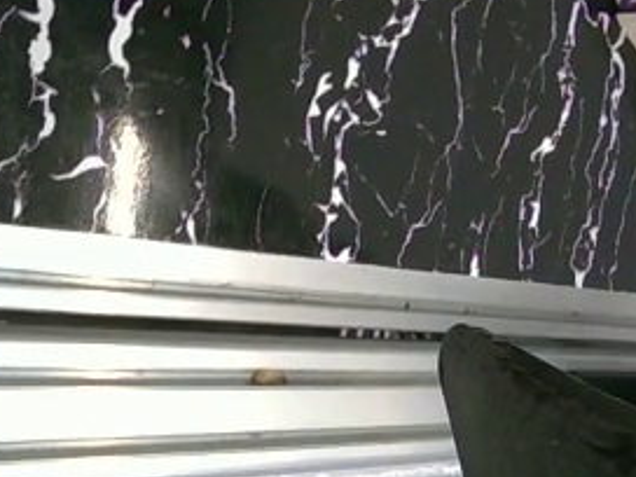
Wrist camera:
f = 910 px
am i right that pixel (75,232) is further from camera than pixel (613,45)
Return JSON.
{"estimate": false}
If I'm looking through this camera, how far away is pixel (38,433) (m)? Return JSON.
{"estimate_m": 0.345}
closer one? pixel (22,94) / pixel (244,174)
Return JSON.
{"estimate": "pixel (22,94)"}
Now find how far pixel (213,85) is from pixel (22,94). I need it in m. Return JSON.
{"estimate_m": 0.086}
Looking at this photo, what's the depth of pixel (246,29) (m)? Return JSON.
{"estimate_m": 0.382}
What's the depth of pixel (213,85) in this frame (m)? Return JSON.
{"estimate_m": 0.375}
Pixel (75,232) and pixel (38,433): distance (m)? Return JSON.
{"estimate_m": 0.080}
